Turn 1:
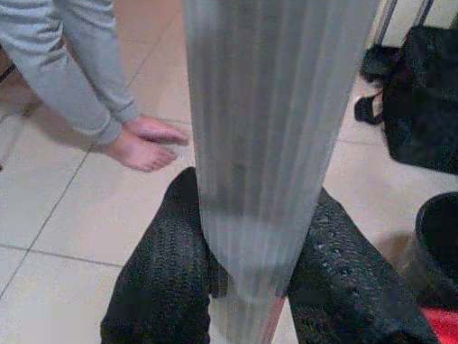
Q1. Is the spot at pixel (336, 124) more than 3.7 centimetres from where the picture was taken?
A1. yes

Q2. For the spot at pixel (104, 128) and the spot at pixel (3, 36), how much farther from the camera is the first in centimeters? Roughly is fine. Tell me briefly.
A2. Roughly 24 centimetres farther from the camera.

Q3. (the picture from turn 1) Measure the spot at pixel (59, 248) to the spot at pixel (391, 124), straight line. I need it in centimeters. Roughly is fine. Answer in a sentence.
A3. It comes to 104 centimetres.

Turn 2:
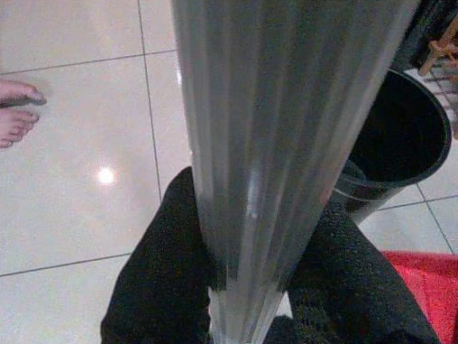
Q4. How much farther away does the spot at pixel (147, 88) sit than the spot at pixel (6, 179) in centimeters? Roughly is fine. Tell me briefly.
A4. 13 centimetres, approximately.

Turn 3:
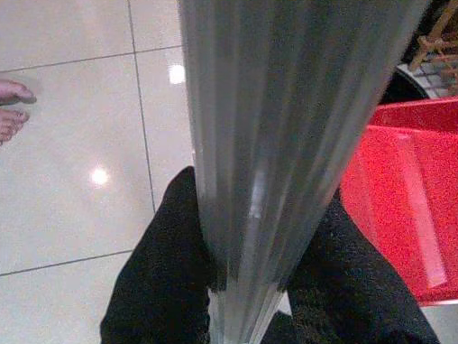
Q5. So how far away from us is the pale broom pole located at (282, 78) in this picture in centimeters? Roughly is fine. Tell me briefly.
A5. Approximately 5 centimetres.

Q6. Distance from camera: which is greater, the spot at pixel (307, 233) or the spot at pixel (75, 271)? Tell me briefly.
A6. The spot at pixel (75, 271).

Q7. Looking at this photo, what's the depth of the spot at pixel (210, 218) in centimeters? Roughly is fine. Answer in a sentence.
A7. The spot at pixel (210, 218) sits about 6 centimetres away.

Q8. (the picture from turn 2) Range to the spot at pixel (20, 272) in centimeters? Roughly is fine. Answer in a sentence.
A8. That's 73 centimetres.

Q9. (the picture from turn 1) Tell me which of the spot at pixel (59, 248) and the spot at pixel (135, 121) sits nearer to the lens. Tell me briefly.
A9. The spot at pixel (59, 248), by the look of it.

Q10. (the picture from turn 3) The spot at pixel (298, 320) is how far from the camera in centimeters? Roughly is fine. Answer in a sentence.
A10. Its depth is about 8 centimetres.

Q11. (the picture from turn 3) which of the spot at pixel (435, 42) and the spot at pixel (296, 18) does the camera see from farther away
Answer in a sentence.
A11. The spot at pixel (435, 42) is further away.

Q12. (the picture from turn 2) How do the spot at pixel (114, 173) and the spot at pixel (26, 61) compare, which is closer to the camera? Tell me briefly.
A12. Looks like the spot at pixel (114, 173).

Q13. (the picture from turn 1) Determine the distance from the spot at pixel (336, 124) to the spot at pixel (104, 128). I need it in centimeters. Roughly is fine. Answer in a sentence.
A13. The distance is about 104 centimetres.

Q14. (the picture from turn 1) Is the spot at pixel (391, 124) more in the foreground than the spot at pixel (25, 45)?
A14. no

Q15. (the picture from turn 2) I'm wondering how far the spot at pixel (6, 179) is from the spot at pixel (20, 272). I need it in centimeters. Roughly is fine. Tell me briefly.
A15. About 23 centimetres.

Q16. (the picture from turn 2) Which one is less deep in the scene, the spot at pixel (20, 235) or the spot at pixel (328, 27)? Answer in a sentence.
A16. The spot at pixel (328, 27) is nearer.

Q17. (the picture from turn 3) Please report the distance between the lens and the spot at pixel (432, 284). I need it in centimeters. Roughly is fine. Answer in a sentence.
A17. The depth is 51 centimetres.

